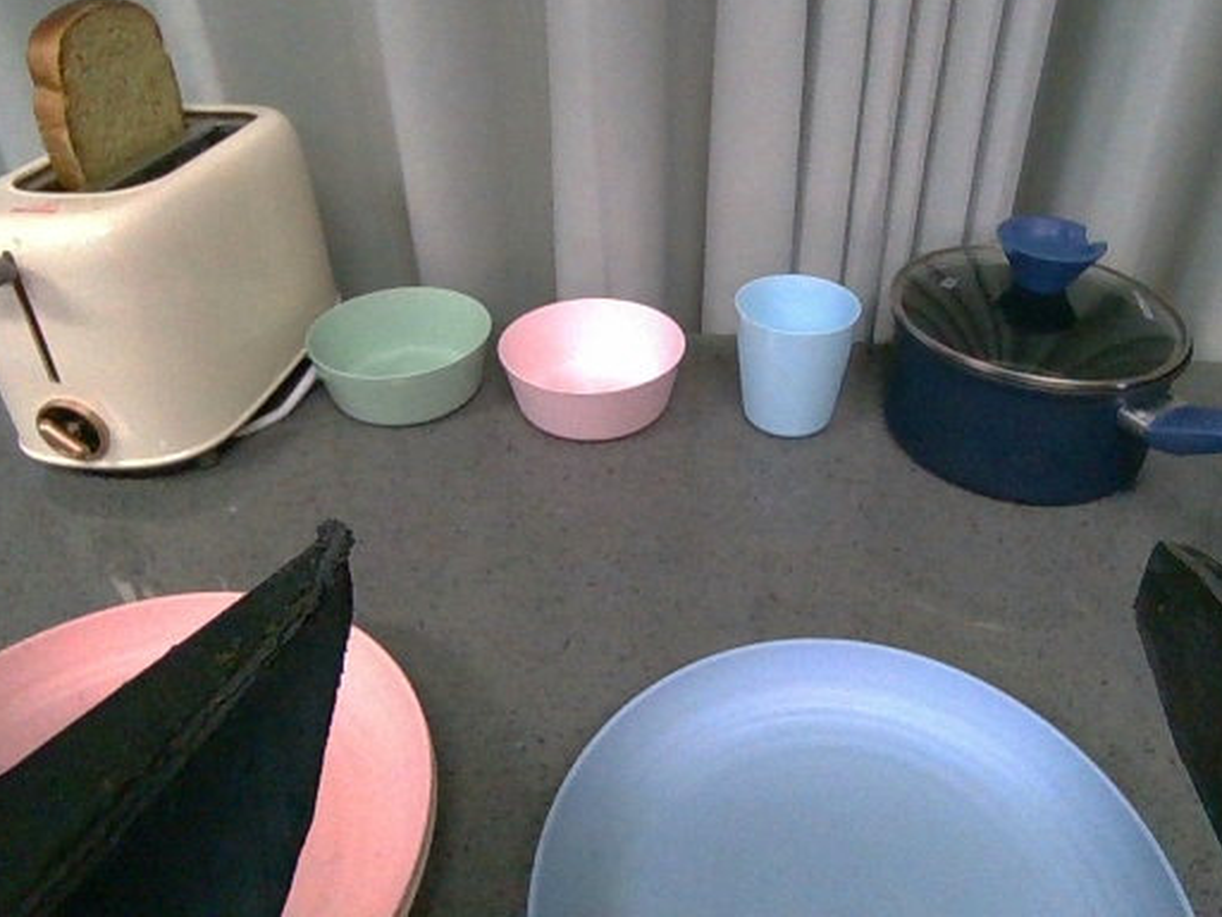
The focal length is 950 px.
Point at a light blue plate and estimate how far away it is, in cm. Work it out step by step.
Pixel: (850, 798)
Endpoints: (566, 777), (1106, 777)
Size in the image = 1106 - 566 = 540 px
Actual size ≈ 20.6 cm
Depth = focal length · actual size / size in the image = 950 · 20.6 / 540 = 36.2 cm
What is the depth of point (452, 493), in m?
0.542
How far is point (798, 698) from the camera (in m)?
0.403
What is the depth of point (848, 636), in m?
0.453
